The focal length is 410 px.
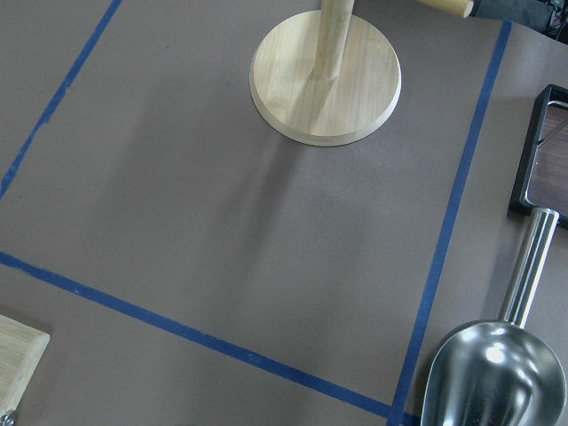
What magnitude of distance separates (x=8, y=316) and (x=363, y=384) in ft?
1.004

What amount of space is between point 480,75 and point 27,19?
481 mm

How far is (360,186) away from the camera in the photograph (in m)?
0.382

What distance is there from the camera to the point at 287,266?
36.2 cm

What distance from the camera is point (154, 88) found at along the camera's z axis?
413 mm

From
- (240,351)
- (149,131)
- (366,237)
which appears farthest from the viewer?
(149,131)

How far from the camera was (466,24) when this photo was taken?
433 millimetres

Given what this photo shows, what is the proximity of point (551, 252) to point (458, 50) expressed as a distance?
220 mm

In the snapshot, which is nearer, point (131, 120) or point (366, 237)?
point (366, 237)

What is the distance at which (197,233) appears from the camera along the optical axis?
37.1 centimetres

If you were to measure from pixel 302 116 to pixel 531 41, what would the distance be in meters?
0.258

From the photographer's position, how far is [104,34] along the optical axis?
43.2cm

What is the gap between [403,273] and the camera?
1.180 feet

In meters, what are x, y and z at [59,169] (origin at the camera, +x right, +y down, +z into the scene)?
(-0.213, -0.040, 0.389)

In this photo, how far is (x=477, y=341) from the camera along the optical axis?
309mm

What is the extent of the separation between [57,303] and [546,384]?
15.52 inches

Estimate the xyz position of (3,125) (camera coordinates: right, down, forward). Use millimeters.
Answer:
(-277, -85, 402)

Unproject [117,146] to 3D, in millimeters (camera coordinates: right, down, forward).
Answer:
(-161, -62, 395)

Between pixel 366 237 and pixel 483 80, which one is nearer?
pixel 366 237

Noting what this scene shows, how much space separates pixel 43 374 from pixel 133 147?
0.212 metres

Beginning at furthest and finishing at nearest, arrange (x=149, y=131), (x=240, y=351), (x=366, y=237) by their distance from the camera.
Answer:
1. (x=149, y=131)
2. (x=366, y=237)
3. (x=240, y=351)

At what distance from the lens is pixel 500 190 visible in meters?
0.380

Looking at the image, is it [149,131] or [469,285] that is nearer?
[469,285]
